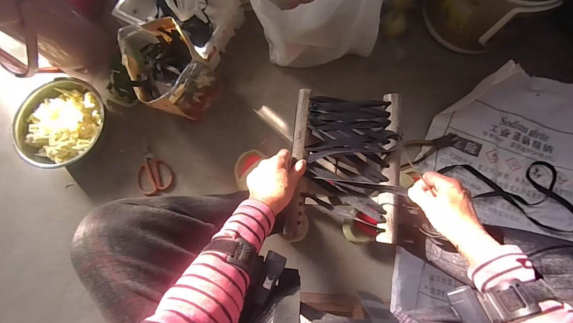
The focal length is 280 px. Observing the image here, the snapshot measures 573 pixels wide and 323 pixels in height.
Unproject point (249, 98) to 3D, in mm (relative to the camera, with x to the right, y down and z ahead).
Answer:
(-108, -184, 823)

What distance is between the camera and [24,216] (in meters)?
0.793

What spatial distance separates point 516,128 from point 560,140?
0.121 m

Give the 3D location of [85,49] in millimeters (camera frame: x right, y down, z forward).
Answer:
(-519, -289, 730)

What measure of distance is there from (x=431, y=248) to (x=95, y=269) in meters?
0.520

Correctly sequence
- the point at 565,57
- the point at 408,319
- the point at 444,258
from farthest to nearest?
1. the point at 565,57
2. the point at 444,258
3. the point at 408,319

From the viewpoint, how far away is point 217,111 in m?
0.812

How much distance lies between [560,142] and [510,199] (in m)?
0.209

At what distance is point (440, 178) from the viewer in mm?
426

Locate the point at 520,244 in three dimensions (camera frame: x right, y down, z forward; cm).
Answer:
(34.4, 12.2, 41.4)

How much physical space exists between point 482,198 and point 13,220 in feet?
4.232

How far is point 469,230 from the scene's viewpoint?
14.52 inches

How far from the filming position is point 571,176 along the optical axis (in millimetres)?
751

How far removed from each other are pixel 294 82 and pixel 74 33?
1.843ft

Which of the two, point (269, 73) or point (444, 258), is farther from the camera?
point (269, 73)

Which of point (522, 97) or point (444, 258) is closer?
point (444, 258)

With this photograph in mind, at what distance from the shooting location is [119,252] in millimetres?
343

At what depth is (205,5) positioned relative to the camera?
822mm

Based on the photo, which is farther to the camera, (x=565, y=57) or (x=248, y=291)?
(x=565, y=57)

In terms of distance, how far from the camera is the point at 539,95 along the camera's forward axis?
0.754 meters

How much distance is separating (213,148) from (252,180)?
1.183 ft

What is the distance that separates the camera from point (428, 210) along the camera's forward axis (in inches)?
16.31

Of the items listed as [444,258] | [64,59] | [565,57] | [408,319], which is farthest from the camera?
[565,57]
